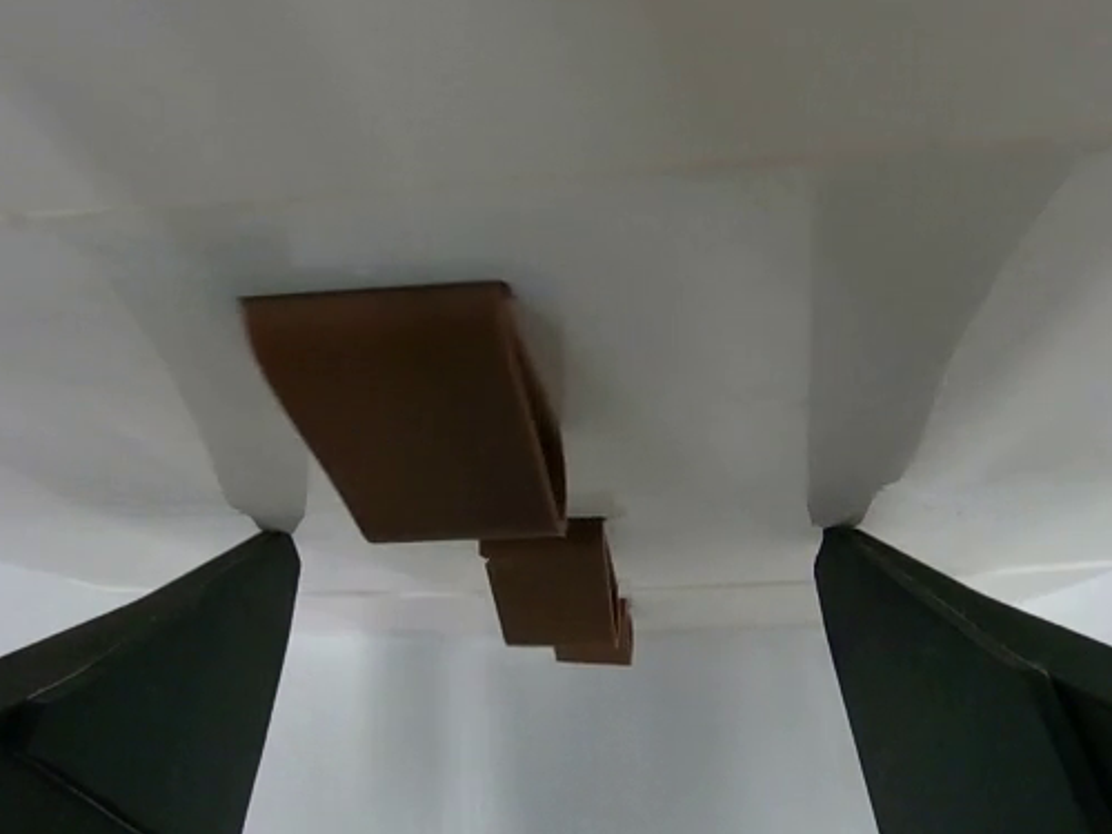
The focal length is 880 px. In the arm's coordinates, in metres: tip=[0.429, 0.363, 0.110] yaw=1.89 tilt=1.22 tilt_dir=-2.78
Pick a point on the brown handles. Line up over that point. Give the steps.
Brown handles: at (412, 412)
Spot straight below the gripper: (555, 558)
Offset right in the picture ≈ -0.006 m
Offset up in the picture ≈ -0.001 m
Picture right, in the arm's axes = (cos(yaw), sin(yaw)) = (cos(1.89), sin(1.89)) = (-0.314, 0.949)
Picture up, in the arm's axes = (-sin(yaw), cos(yaw)) = (-0.949, -0.314)
Move = offset right · picture right + offset up · picture up = -0.006 · (-0.314, 0.949) + (-0.001) · (-0.949, -0.314) = (0.003, -0.005) m
New position = tip + move = (0.429, 0.363) + (0.003, -0.005) = (0.432, 0.358) m
Distance to move = √(0.003² + (-0.005)²) = 0.006 m
Lined up before the move (within 0.02 m)? 0.006 < 0.02, so yes
